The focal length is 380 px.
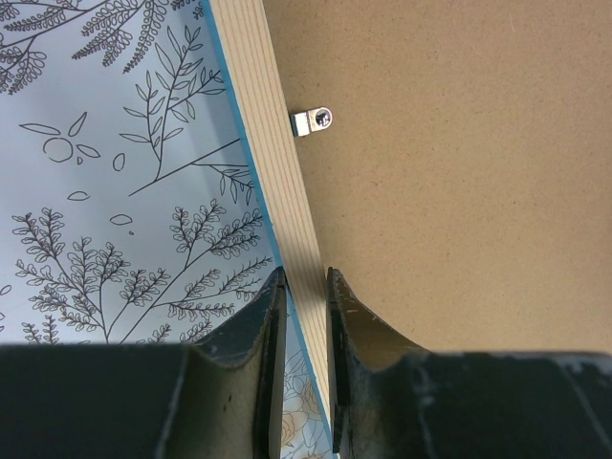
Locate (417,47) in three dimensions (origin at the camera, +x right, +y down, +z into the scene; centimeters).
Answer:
(3.9, -6.7, 13.6)

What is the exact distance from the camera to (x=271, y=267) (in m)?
0.16

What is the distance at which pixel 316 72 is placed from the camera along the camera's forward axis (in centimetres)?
12.9

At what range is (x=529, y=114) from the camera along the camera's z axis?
0.16 m

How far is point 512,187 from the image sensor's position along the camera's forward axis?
6.76 inches

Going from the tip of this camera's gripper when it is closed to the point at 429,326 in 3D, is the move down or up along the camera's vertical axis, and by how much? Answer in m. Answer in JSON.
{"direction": "down", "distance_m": 0.029}

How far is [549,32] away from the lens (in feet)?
0.50

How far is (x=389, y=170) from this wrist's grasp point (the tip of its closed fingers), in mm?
55

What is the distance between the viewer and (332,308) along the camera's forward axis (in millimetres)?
103

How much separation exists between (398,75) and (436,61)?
0.02m

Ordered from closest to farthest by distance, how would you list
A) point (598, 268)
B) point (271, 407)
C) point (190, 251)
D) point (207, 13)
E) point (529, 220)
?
point (271, 407)
point (207, 13)
point (190, 251)
point (529, 220)
point (598, 268)

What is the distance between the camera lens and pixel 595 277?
216 millimetres

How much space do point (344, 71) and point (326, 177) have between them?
1.50 inches

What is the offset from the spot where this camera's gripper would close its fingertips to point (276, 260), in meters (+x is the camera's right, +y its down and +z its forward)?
(-0.012, -0.007, 0.003)

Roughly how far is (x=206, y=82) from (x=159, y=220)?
0.05 m

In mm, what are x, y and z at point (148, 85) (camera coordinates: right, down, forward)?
(-53, -47, 121)

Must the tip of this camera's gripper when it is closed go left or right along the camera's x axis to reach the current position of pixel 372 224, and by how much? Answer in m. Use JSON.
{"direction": "right", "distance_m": 0.027}

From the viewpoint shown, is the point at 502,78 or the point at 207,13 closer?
the point at 207,13

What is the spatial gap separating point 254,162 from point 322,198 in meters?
0.04

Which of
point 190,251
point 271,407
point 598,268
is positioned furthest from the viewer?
point 598,268

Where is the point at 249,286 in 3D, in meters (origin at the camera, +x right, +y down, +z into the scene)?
(-0.027, 0.024, 0.159)

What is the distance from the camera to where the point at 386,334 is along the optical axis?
8.3 cm

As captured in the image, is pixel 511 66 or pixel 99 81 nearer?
pixel 99 81

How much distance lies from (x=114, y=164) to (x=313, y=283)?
8.1 centimetres

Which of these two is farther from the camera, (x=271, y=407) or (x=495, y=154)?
(x=495, y=154)

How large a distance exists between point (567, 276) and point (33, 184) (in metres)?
0.25

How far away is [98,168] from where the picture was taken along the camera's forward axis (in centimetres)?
12.5
